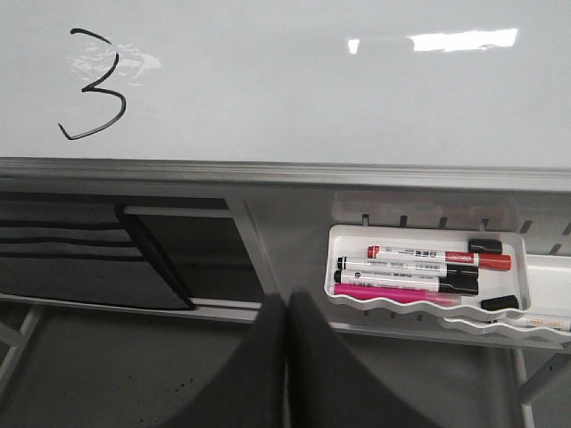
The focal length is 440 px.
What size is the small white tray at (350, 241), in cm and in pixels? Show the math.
Physical size ≈ 19.8 cm
Edge pixels: (326, 269), (525, 277)
Size in pixels = √((525 − 326)² + (277 − 269)²) = 199 px
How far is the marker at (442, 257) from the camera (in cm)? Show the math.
Physical size ≈ 14.4 cm
Edge pixels: (368, 252), (510, 262)
Size in pixels = √((510 − 368)² + (262 − 252)²) = 142 px
Depth = focal length × physical size / size in pixels = 440 × 14.4 / 142 = 44.6 cm
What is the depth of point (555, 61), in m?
0.305
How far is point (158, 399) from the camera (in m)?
1.110
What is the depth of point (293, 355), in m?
0.093
